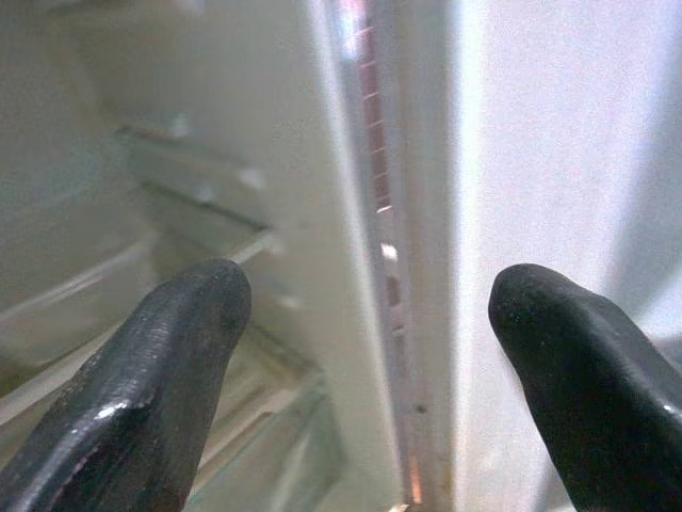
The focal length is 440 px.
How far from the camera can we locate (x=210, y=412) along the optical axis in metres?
0.081

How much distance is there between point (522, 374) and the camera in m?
0.089

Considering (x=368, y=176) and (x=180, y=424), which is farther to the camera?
(x=368, y=176)

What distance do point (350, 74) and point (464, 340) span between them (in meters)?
0.194

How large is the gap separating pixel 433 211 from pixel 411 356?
15.2 cm

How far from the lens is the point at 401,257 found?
0.288 metres

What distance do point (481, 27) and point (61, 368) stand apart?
0.300m

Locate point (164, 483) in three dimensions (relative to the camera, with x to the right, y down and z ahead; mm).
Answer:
(-27, 33, 63)

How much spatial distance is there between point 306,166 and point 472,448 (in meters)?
0.291

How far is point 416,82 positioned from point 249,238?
0.246 meters

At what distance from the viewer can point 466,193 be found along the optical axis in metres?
0.227

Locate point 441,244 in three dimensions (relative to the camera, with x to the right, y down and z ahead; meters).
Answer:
(0.059, -0.007, 0.261)

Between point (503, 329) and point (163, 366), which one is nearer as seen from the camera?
point (163, 366)

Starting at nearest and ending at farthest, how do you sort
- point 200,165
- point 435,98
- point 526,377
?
point 526,377
point 435,98
point 200,165

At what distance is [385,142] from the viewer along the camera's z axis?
0.773ft

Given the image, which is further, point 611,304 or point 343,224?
point 343,224

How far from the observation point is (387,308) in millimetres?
332

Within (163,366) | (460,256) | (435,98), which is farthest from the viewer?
(460,256)

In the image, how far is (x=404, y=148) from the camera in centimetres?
23.1

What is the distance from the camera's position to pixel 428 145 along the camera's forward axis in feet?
0.726

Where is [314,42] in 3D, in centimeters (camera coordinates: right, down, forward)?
(-1.6, -11.2, 22.2)

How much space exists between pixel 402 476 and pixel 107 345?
1.780 ft

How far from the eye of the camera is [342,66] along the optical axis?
22.1 cm
